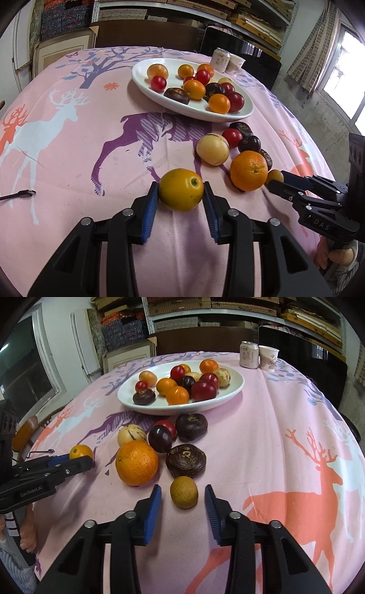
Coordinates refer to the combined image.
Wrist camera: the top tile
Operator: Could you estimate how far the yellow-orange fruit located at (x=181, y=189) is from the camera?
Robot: 0.101 m.
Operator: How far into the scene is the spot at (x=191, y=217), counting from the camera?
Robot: 0.127 m.
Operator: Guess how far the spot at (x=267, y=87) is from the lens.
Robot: 1.320 m.
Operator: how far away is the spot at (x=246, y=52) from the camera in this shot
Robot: 1.011 m.
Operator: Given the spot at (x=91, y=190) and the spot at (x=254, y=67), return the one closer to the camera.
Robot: The spot at (x=91, y=190).
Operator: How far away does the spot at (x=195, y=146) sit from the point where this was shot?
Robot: 0.191 m.
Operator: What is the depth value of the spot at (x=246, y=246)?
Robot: 0.048 m.
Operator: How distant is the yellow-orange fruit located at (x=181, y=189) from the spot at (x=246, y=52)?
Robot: 1.429 m.
